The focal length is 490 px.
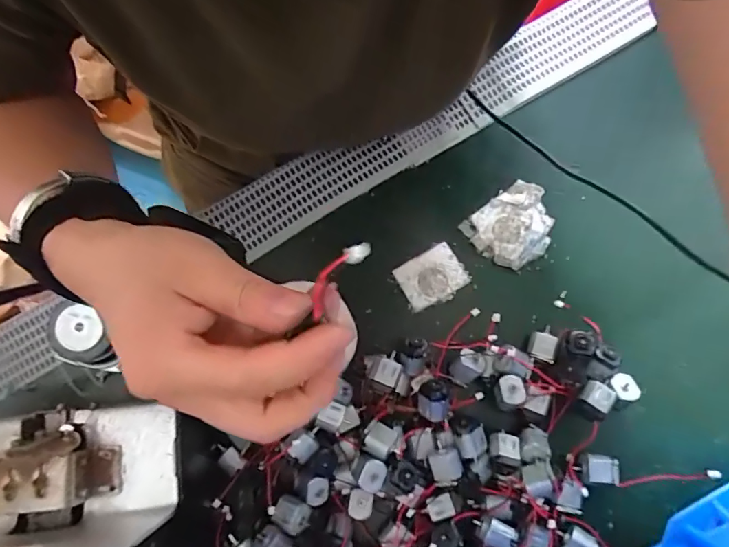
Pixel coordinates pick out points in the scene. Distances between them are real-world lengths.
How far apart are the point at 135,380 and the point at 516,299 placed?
27.1cm

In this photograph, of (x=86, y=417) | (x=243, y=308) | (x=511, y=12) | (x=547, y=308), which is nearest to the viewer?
(x=243, y=308)

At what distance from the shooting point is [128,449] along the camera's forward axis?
0.861ft

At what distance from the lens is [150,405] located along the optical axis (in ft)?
0.883

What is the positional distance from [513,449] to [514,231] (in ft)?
0.504

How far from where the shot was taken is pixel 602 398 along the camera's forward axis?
0.316 metres

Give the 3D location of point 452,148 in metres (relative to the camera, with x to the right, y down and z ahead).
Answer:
(0.068, -0.097, 0.375)

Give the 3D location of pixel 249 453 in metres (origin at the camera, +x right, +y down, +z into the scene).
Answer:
(-0.076, 0.119, 0.320)

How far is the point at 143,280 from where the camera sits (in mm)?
183

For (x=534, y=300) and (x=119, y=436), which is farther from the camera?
(x=534, y=300)

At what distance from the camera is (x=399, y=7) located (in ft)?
0.715

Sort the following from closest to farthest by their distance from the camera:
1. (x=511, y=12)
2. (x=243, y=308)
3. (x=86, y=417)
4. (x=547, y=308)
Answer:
1. (x=243, y=308)
2. (x=511, y=12)
3. (x=86, y=417)
4. (x=547, y=308)

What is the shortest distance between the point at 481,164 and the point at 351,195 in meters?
0.104

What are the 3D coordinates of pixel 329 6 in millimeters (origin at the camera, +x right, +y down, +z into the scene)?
(-15, -117, 213)

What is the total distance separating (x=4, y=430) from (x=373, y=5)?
29.1 centimetres

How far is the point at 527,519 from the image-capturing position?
31.2cm

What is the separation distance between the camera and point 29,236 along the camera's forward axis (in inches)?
8.75

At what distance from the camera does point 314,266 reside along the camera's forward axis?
36.1 centimetres

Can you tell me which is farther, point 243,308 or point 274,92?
point 274,92

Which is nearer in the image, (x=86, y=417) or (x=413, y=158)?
(x=86, y=417)

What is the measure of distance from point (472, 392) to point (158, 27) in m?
0.282

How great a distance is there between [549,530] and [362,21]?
317mm

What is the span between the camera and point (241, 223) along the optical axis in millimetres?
365
